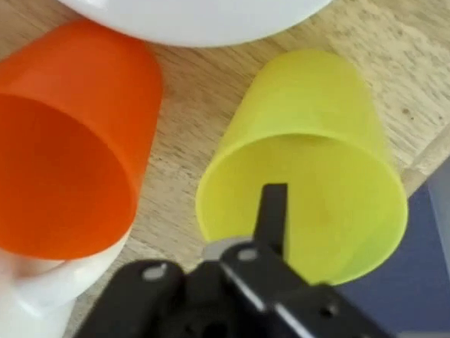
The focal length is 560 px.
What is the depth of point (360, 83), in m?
0.23
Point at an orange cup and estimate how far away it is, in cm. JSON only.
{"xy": [33, 139], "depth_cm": 24.1}
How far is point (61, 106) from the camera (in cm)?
18.4
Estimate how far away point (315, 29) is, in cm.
24.7
